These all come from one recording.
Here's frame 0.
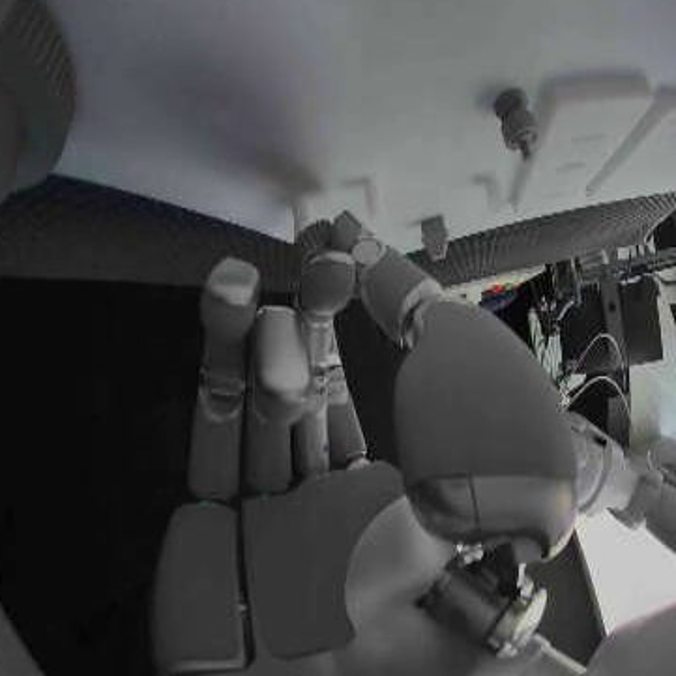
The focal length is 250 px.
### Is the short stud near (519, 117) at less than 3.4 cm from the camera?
No

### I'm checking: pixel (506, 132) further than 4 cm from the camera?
Yes

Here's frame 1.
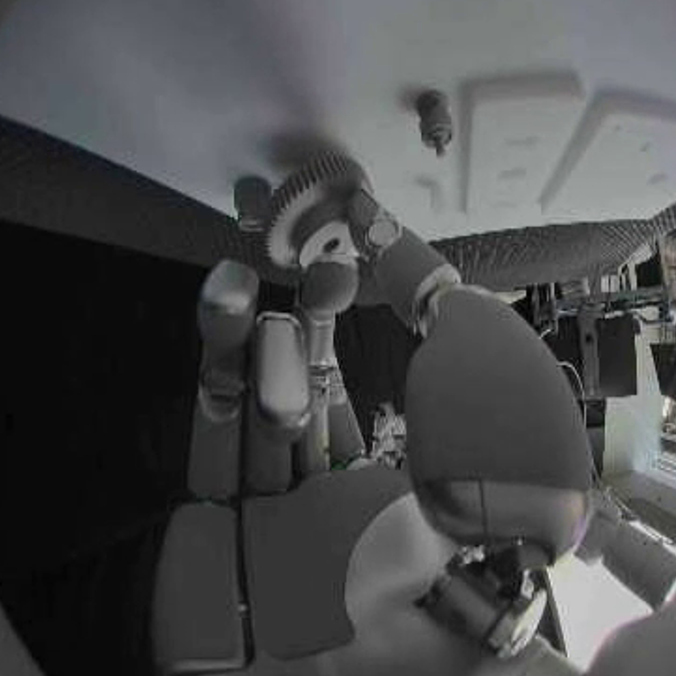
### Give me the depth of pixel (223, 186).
13 cm or so.

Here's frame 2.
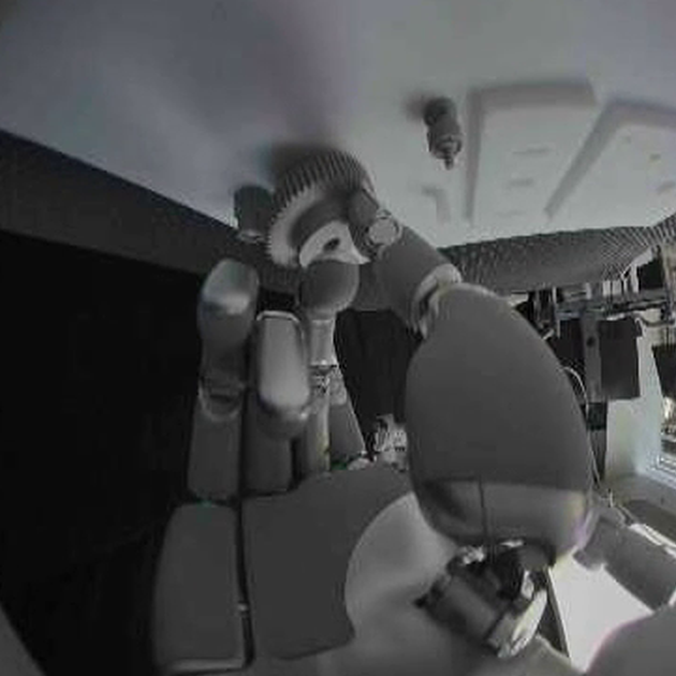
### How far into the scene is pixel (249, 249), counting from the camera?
Maybe 22 cm.

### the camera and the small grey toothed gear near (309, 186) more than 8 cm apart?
Yes

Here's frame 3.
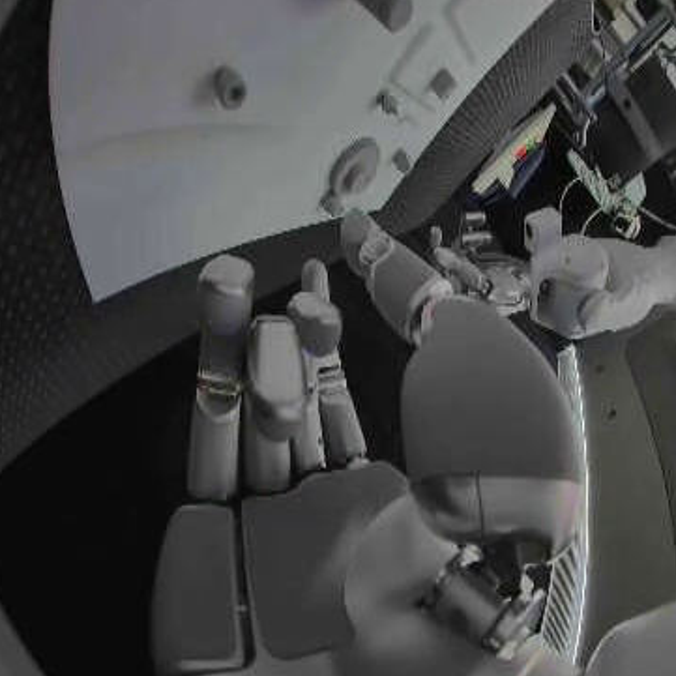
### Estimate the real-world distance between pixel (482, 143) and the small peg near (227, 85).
57 cm or so.

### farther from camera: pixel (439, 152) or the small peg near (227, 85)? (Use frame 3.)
Pixel (439, 152), it's more distant.

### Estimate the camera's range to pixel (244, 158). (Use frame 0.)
Around 9 cm.

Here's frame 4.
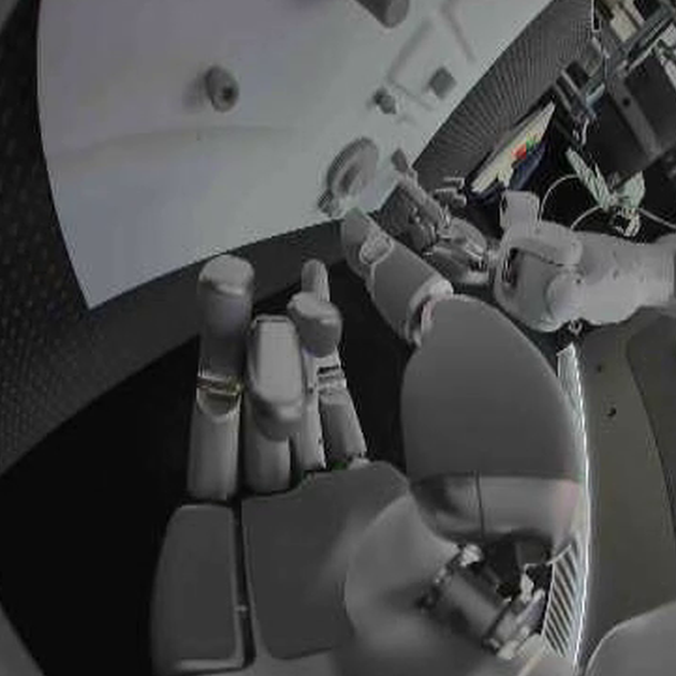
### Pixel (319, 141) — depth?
Looks like 18 cm.

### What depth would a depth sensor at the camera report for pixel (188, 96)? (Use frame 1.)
Somewhere near 7 cm.

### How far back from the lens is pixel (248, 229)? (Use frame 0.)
Depth: 15 cm.

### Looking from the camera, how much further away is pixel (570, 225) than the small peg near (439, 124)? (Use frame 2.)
Roughly 8 cm.

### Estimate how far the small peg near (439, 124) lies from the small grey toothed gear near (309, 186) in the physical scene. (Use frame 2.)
It comes to 6 cm.

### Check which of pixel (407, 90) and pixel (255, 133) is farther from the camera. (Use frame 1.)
That would be pixel (255, 133).

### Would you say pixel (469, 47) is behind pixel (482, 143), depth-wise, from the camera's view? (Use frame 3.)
No

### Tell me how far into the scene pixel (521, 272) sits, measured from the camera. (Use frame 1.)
It's roughly 37 cm from the lens.

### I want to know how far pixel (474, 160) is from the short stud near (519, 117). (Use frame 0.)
They're about 4 cm apart.

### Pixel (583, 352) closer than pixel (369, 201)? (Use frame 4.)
No

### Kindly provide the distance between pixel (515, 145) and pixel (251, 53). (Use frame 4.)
152 cm or so.

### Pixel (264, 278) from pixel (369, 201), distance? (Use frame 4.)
Straight line: 17 cm.

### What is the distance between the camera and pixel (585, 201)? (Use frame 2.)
11 cm, roughly.

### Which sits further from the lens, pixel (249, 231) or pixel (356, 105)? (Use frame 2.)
It's pixel (249, 231).

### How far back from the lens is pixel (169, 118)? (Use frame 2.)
That's 7 cm.

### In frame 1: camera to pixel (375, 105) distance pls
Looks like 8 cm.

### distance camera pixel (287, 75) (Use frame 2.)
7 cm.

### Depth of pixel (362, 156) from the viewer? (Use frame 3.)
Pixel (362, 156) sits about 21 cm away.

